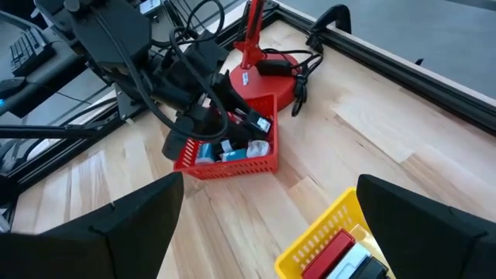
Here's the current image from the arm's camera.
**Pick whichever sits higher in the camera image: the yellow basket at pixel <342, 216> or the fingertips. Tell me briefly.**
In the camera image, the fingertips appear higher than the yellow basket at pixel <342, 216>.

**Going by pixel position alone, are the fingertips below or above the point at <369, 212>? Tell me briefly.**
The fingertips appear above the point at <369, 212> in the image.

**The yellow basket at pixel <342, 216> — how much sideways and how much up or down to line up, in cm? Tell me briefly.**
8cm right and 11cm down.

